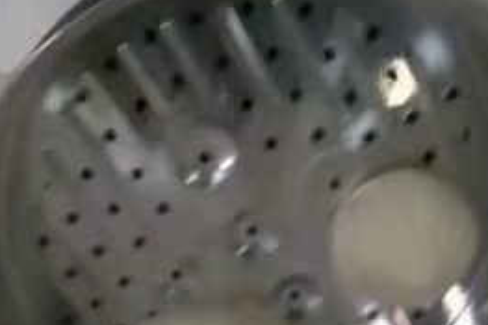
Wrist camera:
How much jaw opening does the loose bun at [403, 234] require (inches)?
Maybe 3.0 inches.
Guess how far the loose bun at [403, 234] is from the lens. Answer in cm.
Estimated at 31.2 centimeters.
